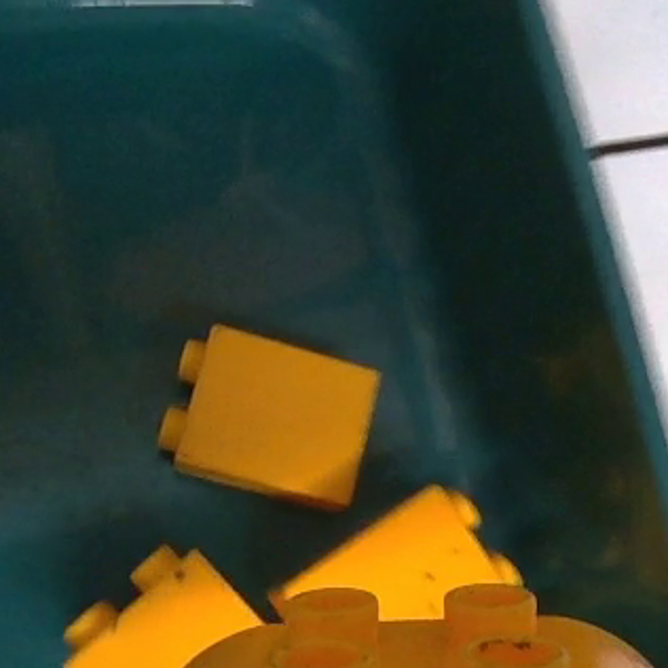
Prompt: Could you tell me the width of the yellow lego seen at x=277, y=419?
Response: Roughly 3.9 centimetres.

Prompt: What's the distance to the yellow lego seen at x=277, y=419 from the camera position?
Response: Roughly 18.1 centimetres.

